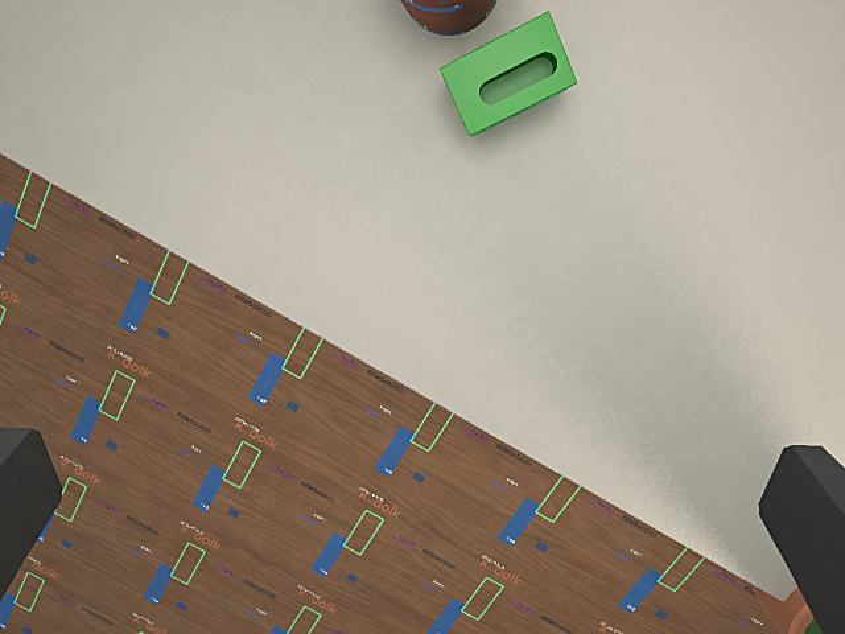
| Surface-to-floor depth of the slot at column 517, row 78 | 2.5 cm |
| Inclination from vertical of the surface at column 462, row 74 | 90 deg |
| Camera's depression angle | 73 deg |
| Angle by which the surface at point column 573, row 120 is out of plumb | 90 deg |
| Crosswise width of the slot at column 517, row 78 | 1.3 cm |
